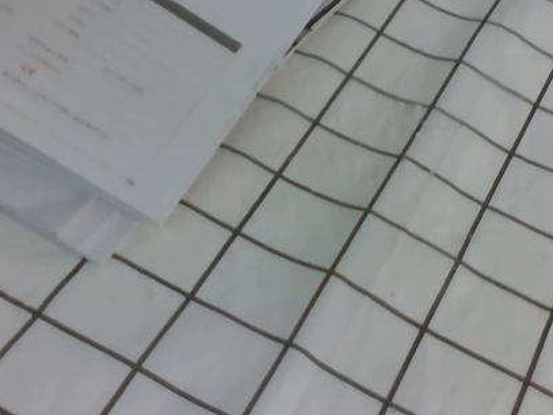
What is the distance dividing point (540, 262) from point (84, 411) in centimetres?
22.6

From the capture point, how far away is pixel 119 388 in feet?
1.11

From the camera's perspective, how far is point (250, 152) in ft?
1.36

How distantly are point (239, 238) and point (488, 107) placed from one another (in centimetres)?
16.6

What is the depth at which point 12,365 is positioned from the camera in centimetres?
33.8

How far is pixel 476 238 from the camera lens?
0.41m

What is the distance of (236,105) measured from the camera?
419mm

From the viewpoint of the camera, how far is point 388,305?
377mm

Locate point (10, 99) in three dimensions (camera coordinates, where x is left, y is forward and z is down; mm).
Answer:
(121, 384, -49)

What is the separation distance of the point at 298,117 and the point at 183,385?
160 millimetres

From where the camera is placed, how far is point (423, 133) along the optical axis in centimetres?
43.7

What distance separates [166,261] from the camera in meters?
0.37

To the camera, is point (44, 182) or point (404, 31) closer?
point (44, 182)

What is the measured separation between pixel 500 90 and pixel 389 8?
8.2cm

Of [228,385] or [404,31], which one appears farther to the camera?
[404,31]

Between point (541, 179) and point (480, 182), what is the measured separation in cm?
3.5

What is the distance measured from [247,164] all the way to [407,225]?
0.279ft

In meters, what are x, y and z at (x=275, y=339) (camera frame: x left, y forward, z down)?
(0.000, 0.361, 0.058)

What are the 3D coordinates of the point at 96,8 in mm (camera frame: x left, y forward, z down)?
(91, 426, -100)

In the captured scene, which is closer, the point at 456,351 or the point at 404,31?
the point at 456,351

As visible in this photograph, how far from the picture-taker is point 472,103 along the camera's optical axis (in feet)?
1.49
